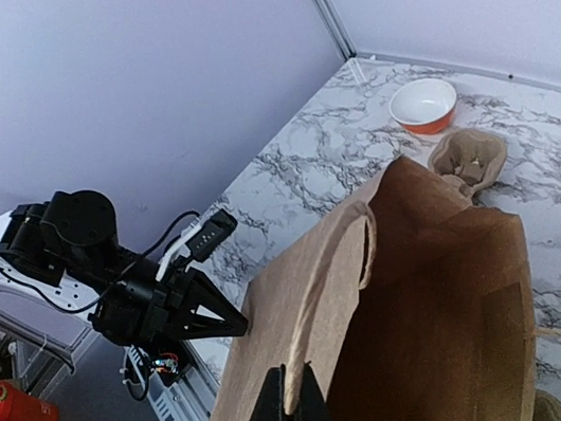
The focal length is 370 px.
> Tell me the distance from the viewpoint to the surface at <126, 386>.
about 582 millimetres
> Is the surface at <450, 23> in front of the surface at <517, 15>, as seen from the camera?
no
> Depth reading at the surface at <115, 354>?
about 646 millimetres
> How far away from the viewer does the surface at <540, 188> sit?
about 417 millimetres
> What's the camera's distance to the surface at <480, 151>?
about 470 millimetres
> What's the camera's distance to the surface at <276, 398>?
about 77 millimetres
